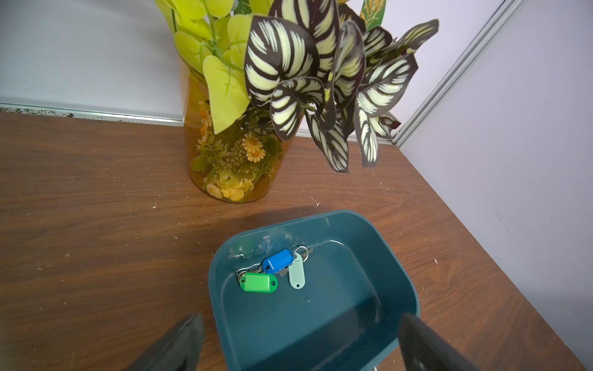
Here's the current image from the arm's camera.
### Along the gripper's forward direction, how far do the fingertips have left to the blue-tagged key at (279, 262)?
About 153 mm

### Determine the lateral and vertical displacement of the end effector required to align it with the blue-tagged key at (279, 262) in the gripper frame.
Left: 24 mm, down: 113 mm

